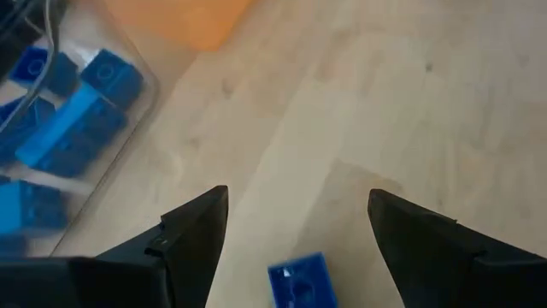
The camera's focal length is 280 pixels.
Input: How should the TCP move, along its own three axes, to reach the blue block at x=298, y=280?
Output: right: 2 millimeters, down: 58 millimeters, forward: 20 millimeters
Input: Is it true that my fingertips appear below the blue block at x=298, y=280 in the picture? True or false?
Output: false
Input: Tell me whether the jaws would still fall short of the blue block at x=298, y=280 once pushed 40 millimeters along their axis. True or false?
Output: false
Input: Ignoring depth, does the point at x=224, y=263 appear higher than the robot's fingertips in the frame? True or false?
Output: false
